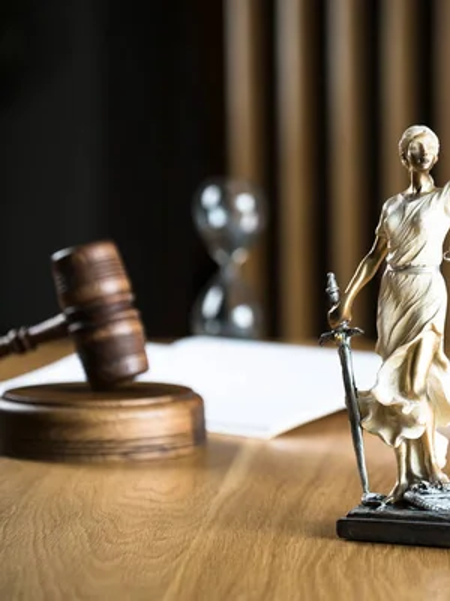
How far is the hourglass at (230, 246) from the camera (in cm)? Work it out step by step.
Edge pixels: (229, 178), (228, 337)
Real size ~ 13.2 cm
Size in the image = sqrt((229 - 228)**2 + (337 - 178)**2) = 159 px
Focal length ~ 2110 px
Distance from the camera = focal length * real size / size in the image = 2110 * 13.2 / 159 = 175.2 cm
